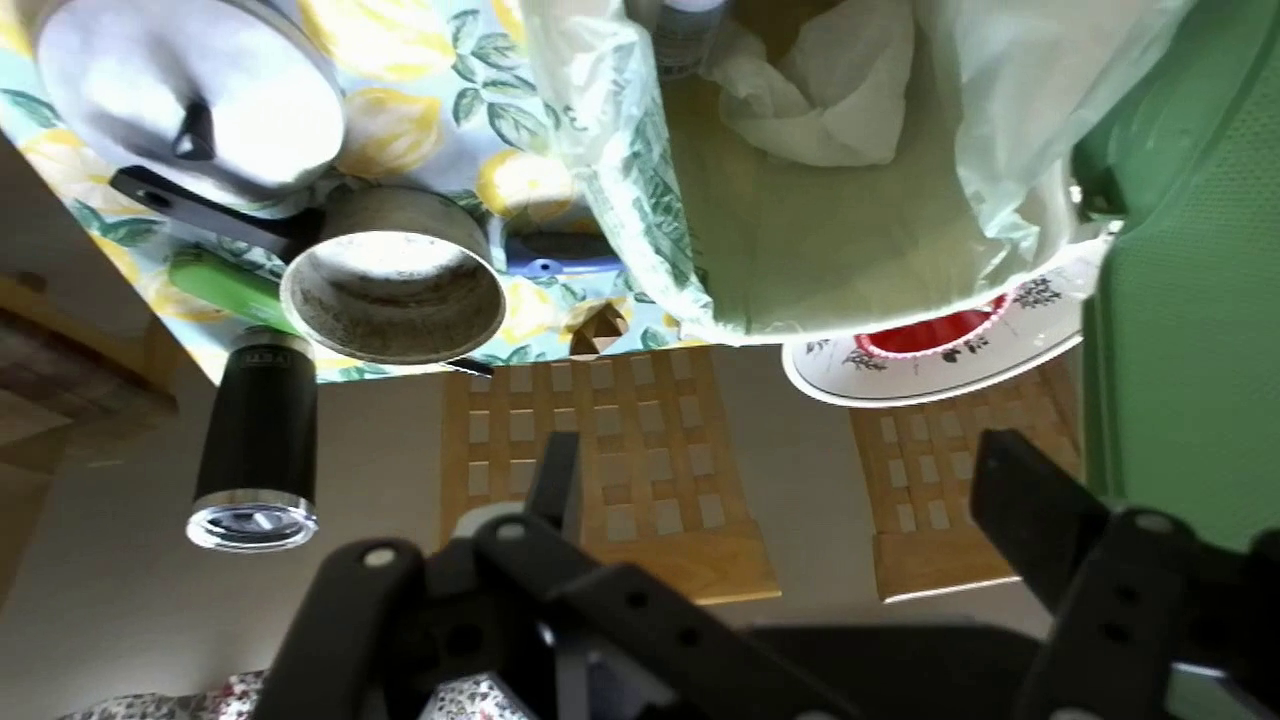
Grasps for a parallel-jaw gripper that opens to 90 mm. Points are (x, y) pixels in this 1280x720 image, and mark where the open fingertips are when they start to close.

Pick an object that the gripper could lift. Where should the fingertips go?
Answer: [[160, 105], [242, 133]]

